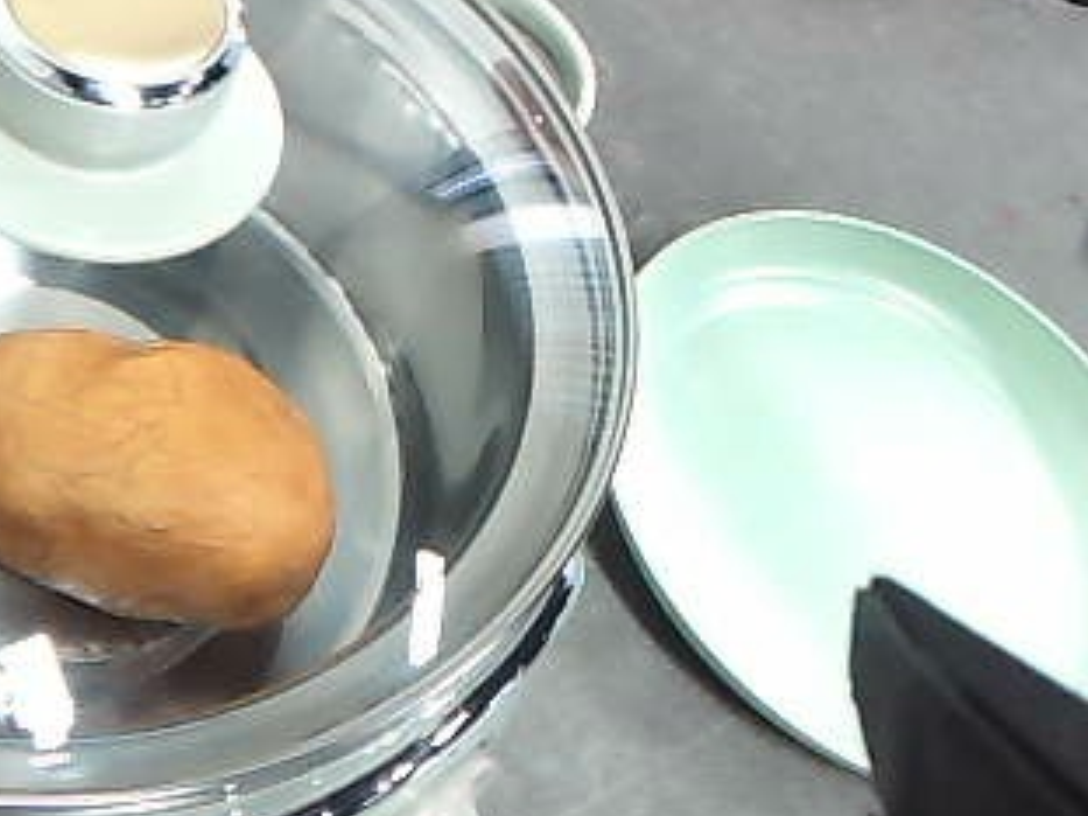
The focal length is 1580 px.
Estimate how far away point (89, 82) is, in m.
0.266
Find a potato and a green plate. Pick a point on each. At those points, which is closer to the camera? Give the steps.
Potato: at (141, 478), depth: about 32.8 cm
Green plate: at (858, 408), depth: about 54.1 cm
Depths: 32.8 < 54.1
Closer to the camera: potato
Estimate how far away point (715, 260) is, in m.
0.537
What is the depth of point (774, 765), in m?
0.450
